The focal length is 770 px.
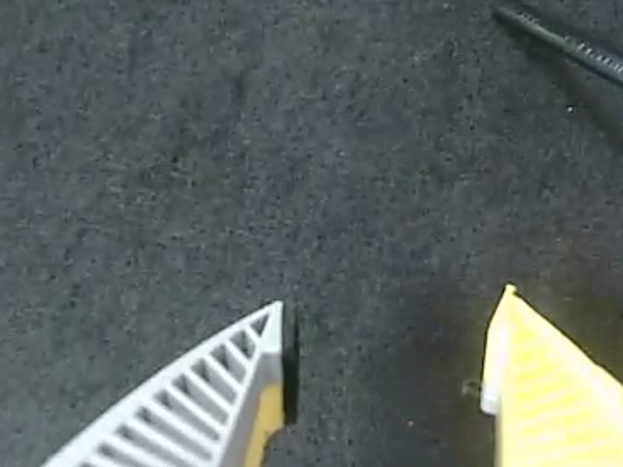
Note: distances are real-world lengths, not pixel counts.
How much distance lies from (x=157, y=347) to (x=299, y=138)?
53 millimetres

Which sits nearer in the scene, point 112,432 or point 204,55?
point 112,432

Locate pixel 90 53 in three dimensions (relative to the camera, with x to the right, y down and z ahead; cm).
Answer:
(-5.0, -4.1, 17.7)

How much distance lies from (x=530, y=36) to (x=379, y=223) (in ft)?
0.163

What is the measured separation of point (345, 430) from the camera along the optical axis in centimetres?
15.3

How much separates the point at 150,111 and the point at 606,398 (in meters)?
0.113

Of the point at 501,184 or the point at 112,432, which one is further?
the point at 501,184

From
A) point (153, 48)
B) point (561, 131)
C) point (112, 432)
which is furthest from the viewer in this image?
point (153, 48)

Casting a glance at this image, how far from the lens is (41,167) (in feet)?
0.574

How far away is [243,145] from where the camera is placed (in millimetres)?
167

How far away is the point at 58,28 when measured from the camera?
0.180 m

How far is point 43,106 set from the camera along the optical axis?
177 millimetres

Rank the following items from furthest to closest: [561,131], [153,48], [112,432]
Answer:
[153,48] → [561,131] → [112,432]

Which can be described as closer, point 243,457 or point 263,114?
point 243,457

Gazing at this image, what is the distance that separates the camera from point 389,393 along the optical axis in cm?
15.3

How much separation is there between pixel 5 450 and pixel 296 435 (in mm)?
62

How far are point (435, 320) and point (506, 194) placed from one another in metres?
0.029

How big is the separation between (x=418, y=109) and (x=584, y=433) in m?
0.082

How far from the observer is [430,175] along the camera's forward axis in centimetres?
15.8

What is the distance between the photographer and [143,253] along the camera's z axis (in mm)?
167

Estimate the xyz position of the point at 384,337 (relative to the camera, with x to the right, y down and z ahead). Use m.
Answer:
(0.015, 0.021, 0.155)

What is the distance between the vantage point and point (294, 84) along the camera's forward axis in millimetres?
166

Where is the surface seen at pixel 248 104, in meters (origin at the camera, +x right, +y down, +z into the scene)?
(-0.014, -0.028, 0.168)
